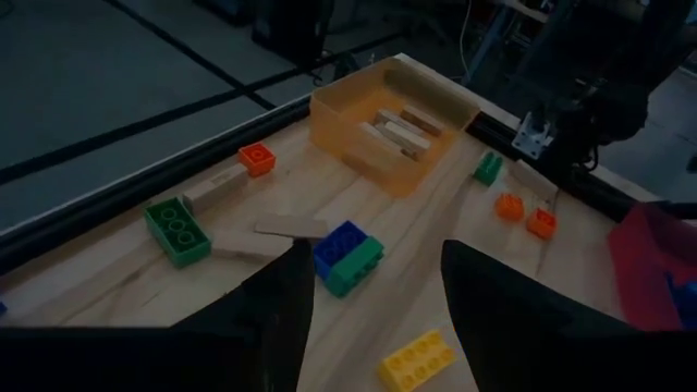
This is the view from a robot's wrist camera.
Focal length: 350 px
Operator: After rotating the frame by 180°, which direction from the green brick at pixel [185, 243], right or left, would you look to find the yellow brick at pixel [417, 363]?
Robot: Left.
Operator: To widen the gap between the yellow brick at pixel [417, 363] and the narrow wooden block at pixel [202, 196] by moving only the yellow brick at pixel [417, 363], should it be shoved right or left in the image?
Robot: Right.
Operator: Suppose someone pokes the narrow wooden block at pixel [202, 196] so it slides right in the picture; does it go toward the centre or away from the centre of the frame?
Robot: Toward the centre.
